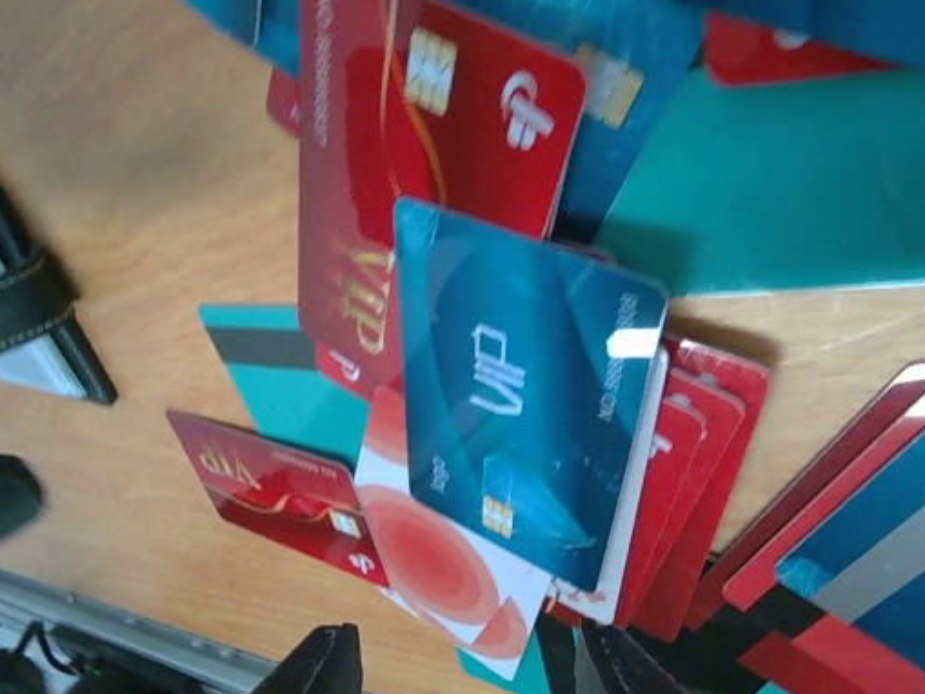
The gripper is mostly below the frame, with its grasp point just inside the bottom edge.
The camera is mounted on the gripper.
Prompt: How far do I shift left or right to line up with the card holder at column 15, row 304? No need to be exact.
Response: left: 5 inches

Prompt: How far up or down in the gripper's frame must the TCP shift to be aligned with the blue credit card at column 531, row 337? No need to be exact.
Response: up: 1 inch

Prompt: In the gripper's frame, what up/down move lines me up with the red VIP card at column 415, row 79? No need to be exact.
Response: up: 3 inches

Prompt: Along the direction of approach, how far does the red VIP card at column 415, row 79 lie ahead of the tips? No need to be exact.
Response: roughly 2 inches

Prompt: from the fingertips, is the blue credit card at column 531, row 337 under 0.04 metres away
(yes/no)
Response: no

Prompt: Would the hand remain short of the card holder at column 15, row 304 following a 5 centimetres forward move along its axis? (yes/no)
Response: yes

